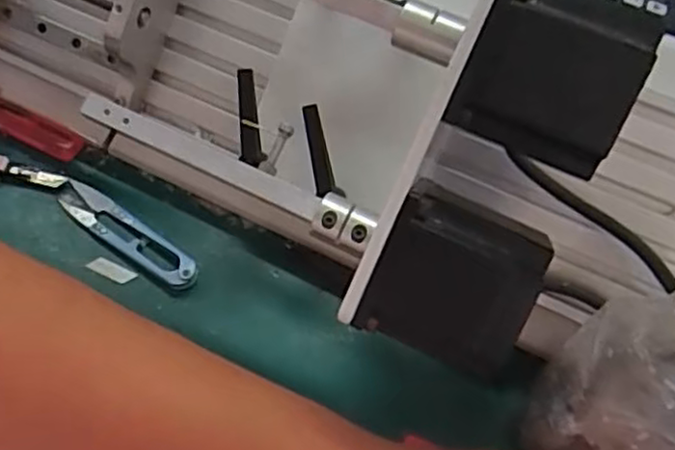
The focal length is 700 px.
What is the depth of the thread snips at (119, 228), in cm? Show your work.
Edges: (61, 188), (193, 285)
Real size ≈ 9.4 cm
Size in the image = sqrt((193 - 61)^2 + (285 - 188)^2) = 164 px
Depth = focal length * real size / size in the image = 700 * 9.4 / 164 = 40.1 cm
